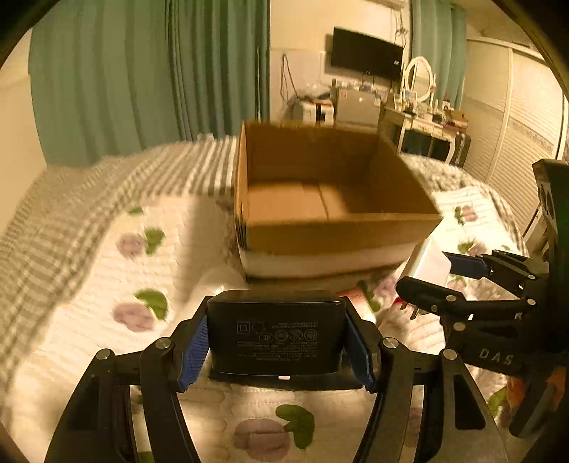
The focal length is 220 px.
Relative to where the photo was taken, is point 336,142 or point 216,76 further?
point 216,76

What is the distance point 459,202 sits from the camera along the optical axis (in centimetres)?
34.2

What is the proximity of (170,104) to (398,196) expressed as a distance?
6.961ft

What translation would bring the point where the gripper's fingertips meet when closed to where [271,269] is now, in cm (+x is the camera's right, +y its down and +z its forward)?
(-0.5, -1.0, 8.3)

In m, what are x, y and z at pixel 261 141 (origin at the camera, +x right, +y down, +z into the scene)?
(-0.021, -0.145, 0.286)

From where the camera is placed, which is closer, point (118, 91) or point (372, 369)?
point (372, 369)

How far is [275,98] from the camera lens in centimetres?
173.6

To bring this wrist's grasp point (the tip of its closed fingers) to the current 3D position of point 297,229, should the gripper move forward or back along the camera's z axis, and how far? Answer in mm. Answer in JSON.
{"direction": "forward", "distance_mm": 37}

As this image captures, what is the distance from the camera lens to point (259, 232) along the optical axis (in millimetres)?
166

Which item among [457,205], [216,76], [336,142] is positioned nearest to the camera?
[336,142]

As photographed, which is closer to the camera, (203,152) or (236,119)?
(203,152)

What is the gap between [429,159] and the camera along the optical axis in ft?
1.73

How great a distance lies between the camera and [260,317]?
0.09 metres

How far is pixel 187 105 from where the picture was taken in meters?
1.70

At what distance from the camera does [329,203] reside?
0.34 metres

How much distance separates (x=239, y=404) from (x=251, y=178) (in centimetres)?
30.7

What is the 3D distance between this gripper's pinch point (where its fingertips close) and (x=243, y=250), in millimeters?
70

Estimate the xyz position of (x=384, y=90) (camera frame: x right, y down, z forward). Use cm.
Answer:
(107.8, -152.6, 159.4)

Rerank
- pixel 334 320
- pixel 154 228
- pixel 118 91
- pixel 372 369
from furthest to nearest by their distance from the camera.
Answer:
pixel 118 91, pixel 154 228, pixel 334 320, pixel 372 369

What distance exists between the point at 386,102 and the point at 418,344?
2.29 metres

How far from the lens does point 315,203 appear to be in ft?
1.09

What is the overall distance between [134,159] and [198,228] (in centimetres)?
36.5

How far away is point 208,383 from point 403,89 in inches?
97.52

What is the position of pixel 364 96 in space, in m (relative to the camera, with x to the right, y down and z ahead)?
(0.730, -1.214, 1.402)

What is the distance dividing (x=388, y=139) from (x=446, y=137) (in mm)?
641

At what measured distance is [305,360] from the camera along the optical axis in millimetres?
94

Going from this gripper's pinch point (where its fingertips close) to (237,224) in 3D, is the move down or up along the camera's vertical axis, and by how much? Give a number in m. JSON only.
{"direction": "up", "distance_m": 0.049}
